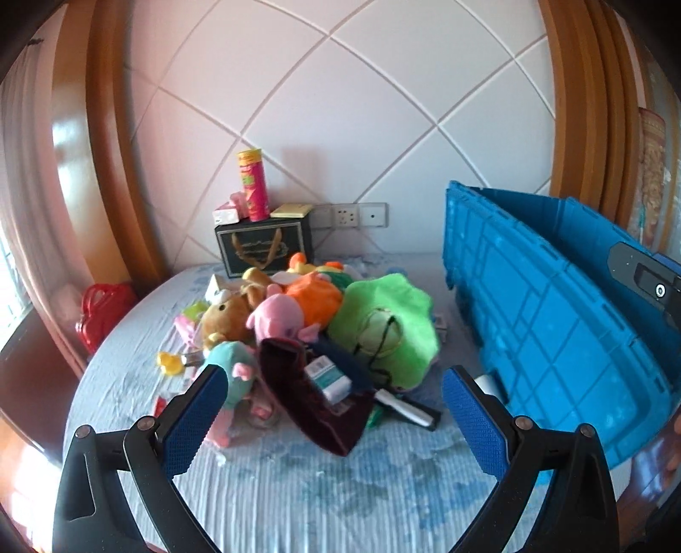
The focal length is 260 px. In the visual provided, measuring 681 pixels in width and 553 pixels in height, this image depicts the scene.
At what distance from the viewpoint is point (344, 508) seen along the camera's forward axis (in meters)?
0.277

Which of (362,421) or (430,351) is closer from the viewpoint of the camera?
(362,421)

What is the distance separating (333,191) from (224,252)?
1.278ft

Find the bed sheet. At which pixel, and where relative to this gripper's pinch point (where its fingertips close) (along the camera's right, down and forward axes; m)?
(298, 480), offset (-0.056, 0.252, 0.186)

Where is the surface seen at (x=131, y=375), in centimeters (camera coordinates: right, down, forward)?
(-50.7, 21.1, 48.0)

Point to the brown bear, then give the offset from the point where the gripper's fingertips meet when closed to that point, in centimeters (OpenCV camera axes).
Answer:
(225,315), offset (-19.5, 1.0, 30.7)

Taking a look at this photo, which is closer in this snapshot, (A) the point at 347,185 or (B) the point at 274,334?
(B) the point at 274,334

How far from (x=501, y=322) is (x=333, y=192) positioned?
0.619m

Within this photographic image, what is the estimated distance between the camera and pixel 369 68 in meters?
0.541

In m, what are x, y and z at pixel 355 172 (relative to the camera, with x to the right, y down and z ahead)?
(0.058, -0.353, 0.731)

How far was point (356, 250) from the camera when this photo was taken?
0.874m

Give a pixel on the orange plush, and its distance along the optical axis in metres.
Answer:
(314,297), 0.469 metres

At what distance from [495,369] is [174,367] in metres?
0.620

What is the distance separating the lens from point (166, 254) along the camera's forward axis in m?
0.916

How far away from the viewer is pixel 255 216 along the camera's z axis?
0.708 metres

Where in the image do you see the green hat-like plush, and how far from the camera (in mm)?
(383, 327), 431 mm

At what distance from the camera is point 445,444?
0.342 metres

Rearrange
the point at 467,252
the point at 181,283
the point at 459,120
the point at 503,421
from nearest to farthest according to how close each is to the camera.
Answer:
the point at 503,421
the point at 467,252
the point at 459,120
the point at 181,283

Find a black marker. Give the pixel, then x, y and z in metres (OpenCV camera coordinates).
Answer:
(409, 410), at (0.101, 0.165, 0.324)

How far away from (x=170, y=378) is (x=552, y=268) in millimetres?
698

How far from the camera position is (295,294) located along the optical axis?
0.457 m

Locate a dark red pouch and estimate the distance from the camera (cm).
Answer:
[314,404], 32.4 cm

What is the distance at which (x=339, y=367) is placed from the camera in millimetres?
365
